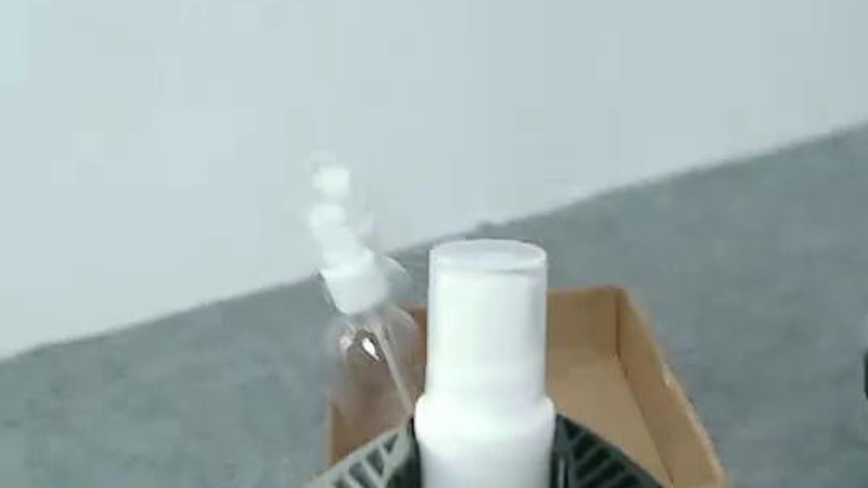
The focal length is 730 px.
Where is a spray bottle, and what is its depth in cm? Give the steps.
Location: (482, 420)
Endpoints: (422, 471), (549, 471)
Apparent size = 549 - 422 = 127 px
Real size ≈ 2.1 cm
Depth = focal length * real size / apparent size = 730 * 2.1 / 127 = 12.1 cm
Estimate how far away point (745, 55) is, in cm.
57.3
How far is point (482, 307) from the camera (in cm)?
11.1
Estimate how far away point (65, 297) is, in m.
0.537
